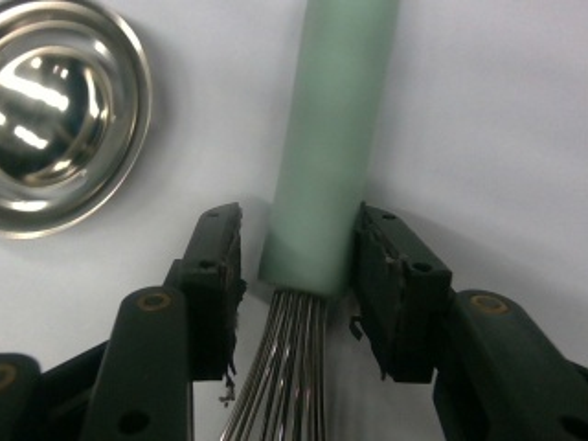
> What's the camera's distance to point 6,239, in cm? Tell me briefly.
Point 6,239 is at a depth of 11.7cm.
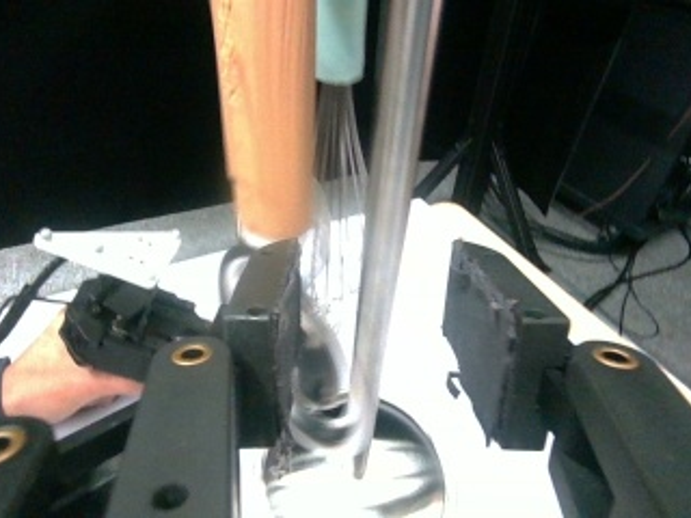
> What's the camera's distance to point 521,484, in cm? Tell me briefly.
Point 521,484 is at a depth of 34.9cm.
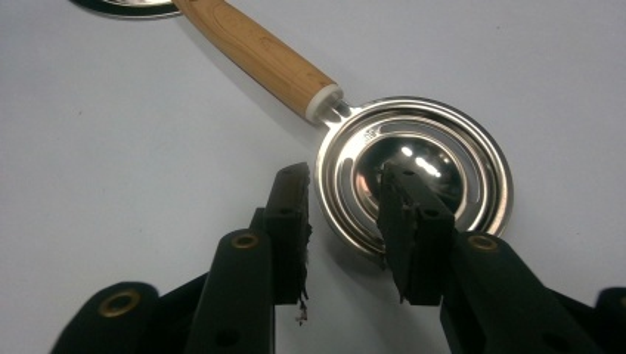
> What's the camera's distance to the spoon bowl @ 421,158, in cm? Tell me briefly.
The spoon bowl @ 421,158 is at a depth of 12.7cm.
